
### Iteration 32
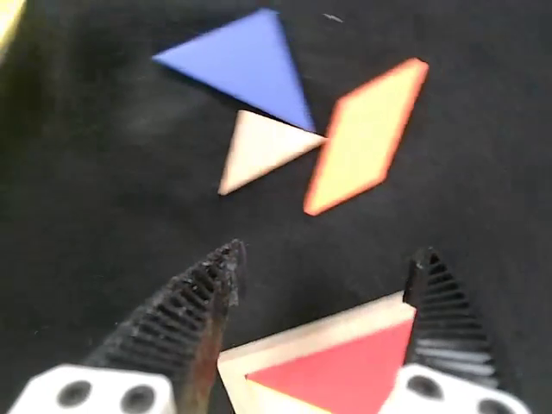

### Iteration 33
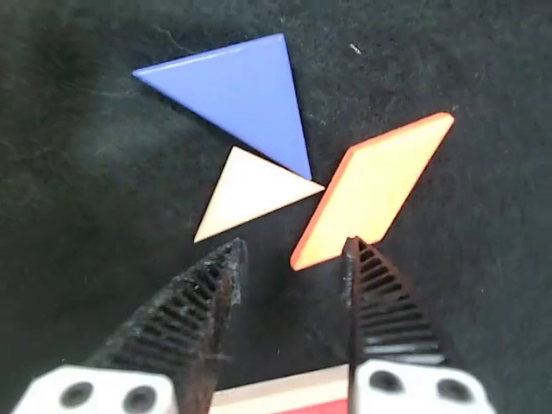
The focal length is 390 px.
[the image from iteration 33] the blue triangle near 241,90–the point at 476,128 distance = 0.091 m
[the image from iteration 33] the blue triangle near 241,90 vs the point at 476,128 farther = the point at 476,128
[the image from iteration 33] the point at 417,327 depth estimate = 0.090 m
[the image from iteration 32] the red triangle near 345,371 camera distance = 0.195 m
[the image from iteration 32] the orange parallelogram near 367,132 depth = 0.167 m
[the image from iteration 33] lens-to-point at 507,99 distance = 0.148 m
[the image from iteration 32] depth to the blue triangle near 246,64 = 0.151 m
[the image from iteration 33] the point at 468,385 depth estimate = 0.074 m
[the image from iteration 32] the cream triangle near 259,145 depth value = 0.163 m
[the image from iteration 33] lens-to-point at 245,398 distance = 0.175 m
